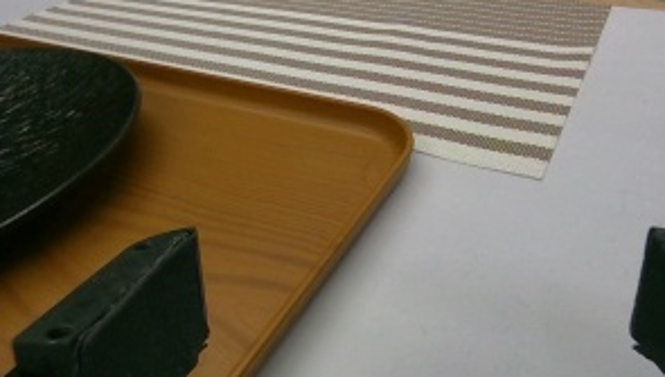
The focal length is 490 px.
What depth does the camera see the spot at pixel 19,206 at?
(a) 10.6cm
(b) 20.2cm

(b)

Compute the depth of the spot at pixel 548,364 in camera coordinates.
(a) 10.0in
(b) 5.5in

(b)

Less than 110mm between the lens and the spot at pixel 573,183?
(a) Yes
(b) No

(b)

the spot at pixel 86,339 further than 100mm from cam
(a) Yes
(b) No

(b)

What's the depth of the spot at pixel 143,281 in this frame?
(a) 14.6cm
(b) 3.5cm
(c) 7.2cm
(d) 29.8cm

(c)

